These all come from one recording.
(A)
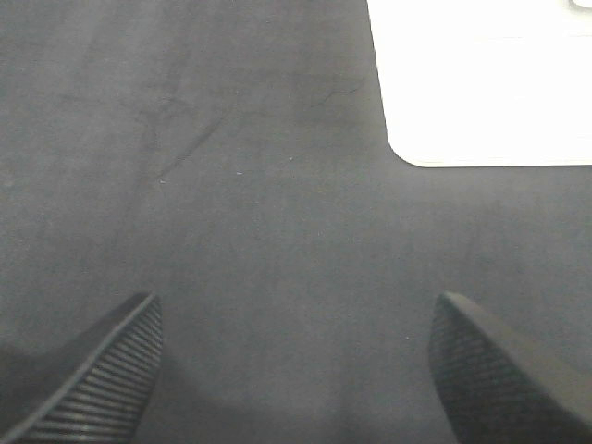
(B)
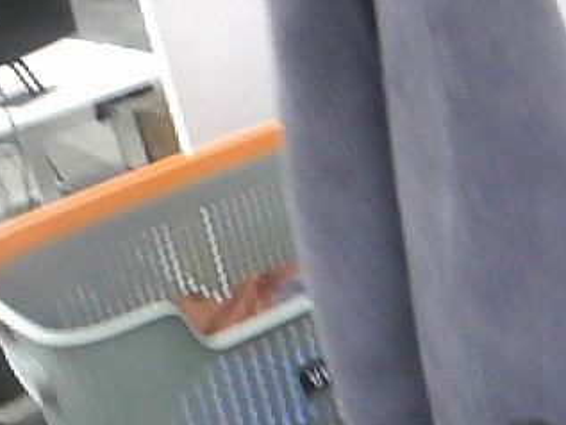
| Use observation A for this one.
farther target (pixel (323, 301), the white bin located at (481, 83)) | the white bin located at (481, 83) |
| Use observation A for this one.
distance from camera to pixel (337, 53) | 0.496m |
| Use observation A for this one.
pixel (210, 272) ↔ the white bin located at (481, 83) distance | 0.324m |
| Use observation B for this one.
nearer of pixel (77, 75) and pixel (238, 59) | pixel (238, 59) |
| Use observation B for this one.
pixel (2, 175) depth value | 2.984m |
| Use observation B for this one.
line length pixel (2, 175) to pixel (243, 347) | 2.597m |
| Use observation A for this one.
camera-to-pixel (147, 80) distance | 0.472m |
